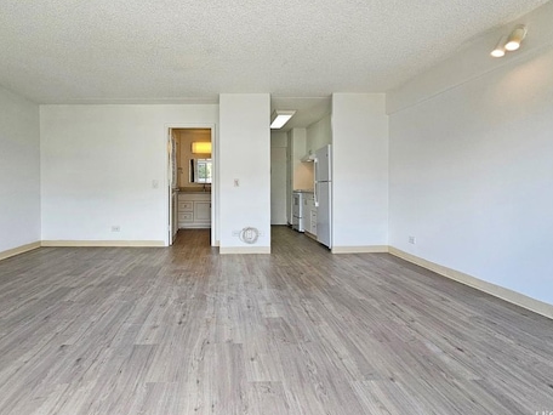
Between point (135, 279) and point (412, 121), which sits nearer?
point (135, 279)

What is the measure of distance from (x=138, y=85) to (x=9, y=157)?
2322 millimetres

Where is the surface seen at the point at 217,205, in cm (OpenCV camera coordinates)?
(-108, -3, 561)

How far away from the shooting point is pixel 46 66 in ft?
11.5

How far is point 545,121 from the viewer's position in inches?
118

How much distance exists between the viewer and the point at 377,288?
139 inches

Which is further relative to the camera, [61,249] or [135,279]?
[61,249]

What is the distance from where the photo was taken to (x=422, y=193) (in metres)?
4.62

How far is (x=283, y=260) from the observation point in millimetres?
4788

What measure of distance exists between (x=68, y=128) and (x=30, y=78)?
4.85 ft

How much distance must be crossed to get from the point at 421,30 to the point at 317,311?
277 cm

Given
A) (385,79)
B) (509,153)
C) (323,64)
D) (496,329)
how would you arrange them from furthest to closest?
1. (385,79)
2. (323,64)
3. (509,153)
4. (496,329)

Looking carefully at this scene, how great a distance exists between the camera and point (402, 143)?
5090 mm

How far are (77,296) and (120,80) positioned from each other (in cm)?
292

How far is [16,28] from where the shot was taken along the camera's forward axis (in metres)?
2.60

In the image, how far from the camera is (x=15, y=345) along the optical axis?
1888 mm

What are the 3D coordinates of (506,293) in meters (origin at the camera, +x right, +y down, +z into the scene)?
(2.09, 0.79, 3.33)

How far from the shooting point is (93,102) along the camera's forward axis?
5182 mm

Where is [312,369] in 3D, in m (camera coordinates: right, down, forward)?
(0.19, 0.91, 1.86)

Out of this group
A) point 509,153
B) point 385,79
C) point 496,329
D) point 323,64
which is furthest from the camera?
point 385,79

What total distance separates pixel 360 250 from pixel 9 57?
5.43m

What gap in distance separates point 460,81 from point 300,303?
3.02 metres

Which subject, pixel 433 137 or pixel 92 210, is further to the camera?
pixel 92 210
